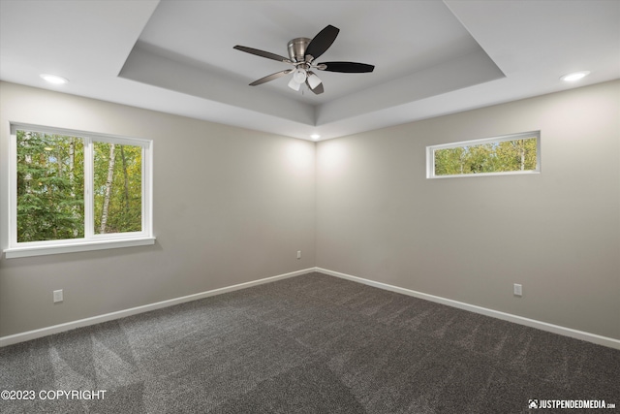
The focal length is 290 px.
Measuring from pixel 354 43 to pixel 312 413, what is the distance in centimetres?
288

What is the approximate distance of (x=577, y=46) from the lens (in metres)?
2.04

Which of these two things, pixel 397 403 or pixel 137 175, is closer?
pixel 397 403

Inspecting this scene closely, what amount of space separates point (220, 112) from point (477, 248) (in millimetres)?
3499

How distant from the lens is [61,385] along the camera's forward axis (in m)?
2.07

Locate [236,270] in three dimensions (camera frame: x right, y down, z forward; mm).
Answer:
(-1077, 927, 4277)

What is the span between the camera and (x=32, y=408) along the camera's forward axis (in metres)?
1.84

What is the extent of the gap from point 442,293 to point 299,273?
7.58 ft

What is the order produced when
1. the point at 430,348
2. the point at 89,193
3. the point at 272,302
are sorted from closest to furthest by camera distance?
1. the point at 430,348
2. the point at 89,193
3. the point at 272,302

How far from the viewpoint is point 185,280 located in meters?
3.76

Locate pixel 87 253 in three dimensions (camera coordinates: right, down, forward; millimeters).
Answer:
(-2333, 488, 3049)

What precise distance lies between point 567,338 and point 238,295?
3.66 m

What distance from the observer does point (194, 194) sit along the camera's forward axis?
3.82m

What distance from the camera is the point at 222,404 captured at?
1877mm

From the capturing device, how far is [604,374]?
2.19 meters

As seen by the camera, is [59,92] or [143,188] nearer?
[59,92]

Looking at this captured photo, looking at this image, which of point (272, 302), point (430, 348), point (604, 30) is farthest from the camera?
point (272, 302)

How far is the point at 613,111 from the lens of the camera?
103 inches

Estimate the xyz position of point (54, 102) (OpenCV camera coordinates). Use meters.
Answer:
(-2.52, -1.03, 2.87)

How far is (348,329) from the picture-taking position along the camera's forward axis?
2955 millimetres

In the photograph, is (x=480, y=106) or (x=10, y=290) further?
(x=480, y=106)

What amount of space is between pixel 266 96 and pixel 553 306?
3919 mm

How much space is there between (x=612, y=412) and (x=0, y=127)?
517 centimetres
